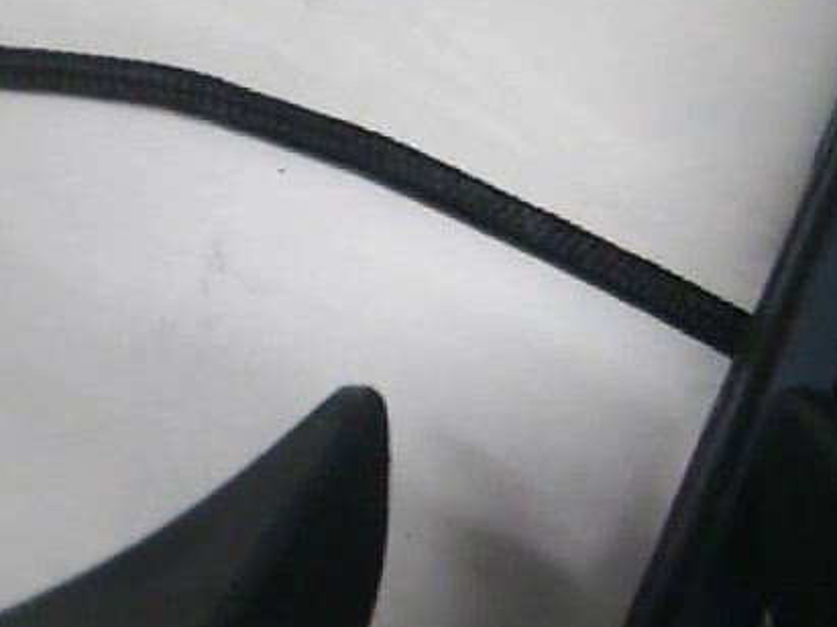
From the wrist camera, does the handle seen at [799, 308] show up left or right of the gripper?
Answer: Pretty sure it's right.
